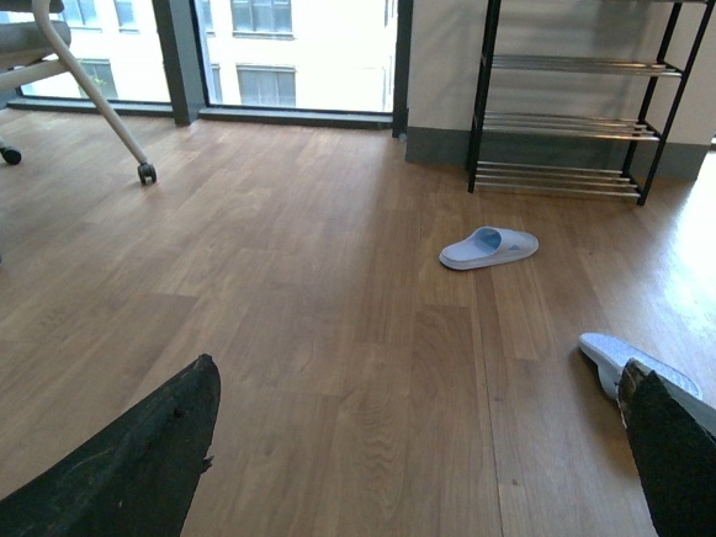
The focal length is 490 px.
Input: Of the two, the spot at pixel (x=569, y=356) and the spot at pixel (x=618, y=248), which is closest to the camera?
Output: spot at pixel (x=569, y=356)
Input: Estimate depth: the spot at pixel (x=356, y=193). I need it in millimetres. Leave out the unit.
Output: 1402
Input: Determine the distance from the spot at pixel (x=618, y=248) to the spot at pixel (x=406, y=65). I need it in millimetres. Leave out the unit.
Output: 1006
